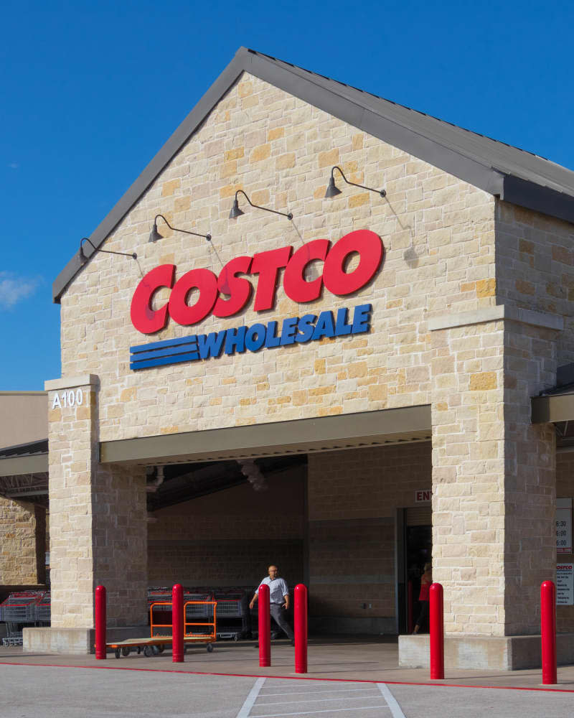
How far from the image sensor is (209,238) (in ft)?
66.4

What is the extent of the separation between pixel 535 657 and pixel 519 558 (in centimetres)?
132

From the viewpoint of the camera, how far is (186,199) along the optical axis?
20797mm

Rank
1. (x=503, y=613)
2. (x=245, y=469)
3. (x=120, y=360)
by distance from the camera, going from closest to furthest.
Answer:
(x=503, y=613)
(x=120, y=360)
(x=245, y=469)

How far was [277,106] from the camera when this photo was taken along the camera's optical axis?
64.2 ft

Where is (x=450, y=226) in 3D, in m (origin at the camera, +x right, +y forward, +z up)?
(2.39, 16.81, 1.93)

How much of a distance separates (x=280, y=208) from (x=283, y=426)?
3.65 m

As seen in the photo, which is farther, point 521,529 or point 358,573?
point 358,573

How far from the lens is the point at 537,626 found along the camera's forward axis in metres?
15.9

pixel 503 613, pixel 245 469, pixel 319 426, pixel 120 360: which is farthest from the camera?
pixel 245 469

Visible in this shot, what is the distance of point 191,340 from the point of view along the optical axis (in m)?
20.2

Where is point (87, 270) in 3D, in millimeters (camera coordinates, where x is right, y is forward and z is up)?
(-3856, 22312, 1716)

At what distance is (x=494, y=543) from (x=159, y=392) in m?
7.42

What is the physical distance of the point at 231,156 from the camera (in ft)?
66.3

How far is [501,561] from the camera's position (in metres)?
15.5

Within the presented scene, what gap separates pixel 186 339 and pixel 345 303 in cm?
357

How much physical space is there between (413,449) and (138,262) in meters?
6.77

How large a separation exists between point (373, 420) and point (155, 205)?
259 inches

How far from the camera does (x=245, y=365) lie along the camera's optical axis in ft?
63.5

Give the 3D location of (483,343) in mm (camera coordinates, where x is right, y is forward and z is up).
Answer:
(2741, 16031, 215)

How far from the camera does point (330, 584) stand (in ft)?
82.0

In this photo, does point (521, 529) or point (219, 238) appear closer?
point (521, 529)

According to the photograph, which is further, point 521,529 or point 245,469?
point 245,469
